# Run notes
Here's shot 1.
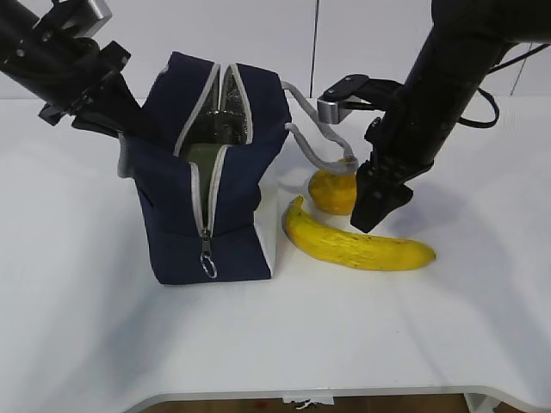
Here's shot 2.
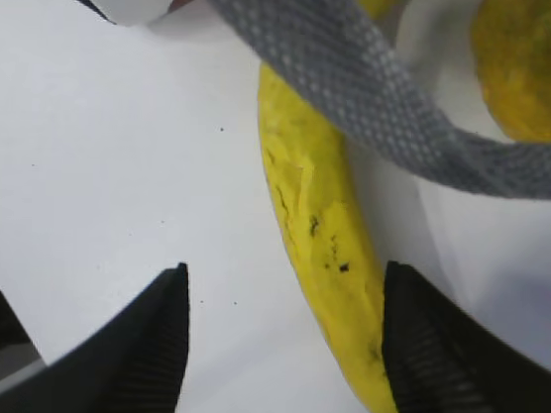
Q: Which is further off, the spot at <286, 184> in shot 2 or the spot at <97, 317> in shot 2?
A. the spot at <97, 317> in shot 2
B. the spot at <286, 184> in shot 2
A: A
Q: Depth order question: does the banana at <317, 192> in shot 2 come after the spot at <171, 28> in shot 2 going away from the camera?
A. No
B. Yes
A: A
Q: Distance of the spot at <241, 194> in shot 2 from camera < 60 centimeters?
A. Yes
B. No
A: A
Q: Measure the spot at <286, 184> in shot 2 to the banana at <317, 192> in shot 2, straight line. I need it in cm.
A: 1.1 centimeters.
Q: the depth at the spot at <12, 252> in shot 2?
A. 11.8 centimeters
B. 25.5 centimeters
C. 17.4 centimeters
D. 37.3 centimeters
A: B
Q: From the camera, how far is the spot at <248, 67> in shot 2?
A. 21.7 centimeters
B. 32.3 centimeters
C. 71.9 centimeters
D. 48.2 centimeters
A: A
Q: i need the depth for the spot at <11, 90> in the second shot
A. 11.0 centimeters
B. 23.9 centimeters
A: B
